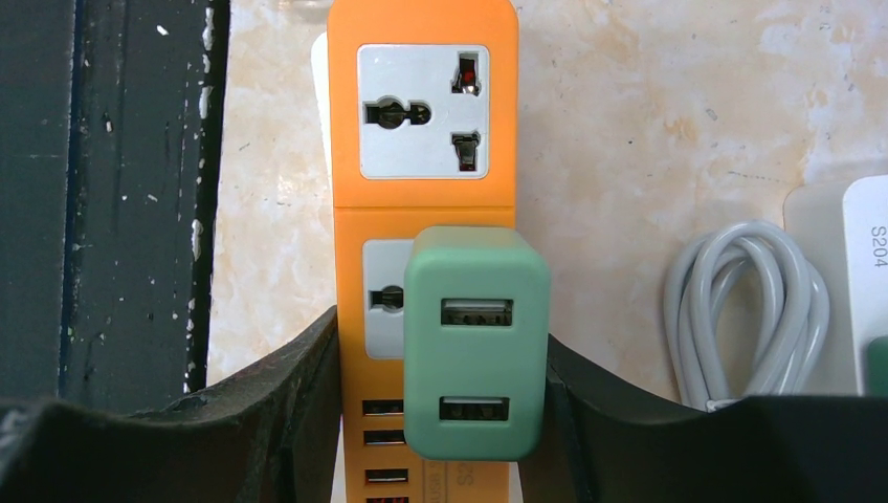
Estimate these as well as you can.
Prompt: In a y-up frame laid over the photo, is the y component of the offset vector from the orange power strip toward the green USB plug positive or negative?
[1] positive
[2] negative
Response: 2

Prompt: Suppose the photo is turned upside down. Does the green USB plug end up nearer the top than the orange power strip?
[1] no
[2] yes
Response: 2

